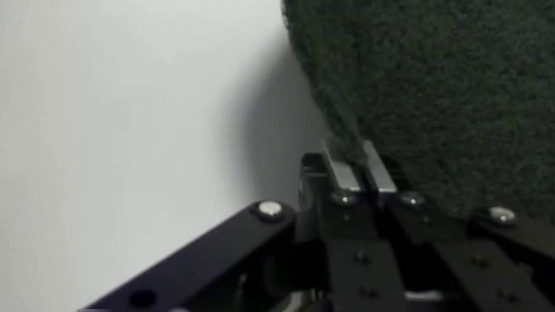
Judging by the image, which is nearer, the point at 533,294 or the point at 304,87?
the point at 533,294

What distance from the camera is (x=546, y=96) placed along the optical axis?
172 mm

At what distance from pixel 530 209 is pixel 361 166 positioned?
0.061 metres

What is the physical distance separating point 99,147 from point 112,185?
0.016 meters

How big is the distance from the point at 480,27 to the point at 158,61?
0.111 meters

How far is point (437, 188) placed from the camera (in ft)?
0.563

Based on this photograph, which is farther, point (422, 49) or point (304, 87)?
point (304, 87)

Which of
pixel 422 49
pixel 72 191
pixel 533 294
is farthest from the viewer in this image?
pixel 72 191

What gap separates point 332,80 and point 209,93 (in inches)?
1.93

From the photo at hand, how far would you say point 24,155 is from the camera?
0.613 ft

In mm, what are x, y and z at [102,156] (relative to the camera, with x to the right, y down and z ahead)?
(-66, 0, 188)

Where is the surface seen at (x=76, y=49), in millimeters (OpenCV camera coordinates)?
(-76, -40, 185)

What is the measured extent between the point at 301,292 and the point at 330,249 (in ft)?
0.107

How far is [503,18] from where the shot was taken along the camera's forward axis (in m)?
0.170

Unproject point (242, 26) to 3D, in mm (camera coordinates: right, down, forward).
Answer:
(-13, -48, 187)

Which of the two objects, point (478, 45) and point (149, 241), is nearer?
point (478, 45)

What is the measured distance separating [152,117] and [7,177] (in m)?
0.060

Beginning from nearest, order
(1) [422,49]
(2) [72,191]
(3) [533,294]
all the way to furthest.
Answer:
(3) [533,294]
(1) [422,49]
(2) [72,191]

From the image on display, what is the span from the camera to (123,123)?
0.187 meters

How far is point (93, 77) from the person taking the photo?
0.186 metres

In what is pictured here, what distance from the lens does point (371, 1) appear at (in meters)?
0.166

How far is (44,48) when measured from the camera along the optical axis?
7.27 inches

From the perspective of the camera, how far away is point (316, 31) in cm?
16.0
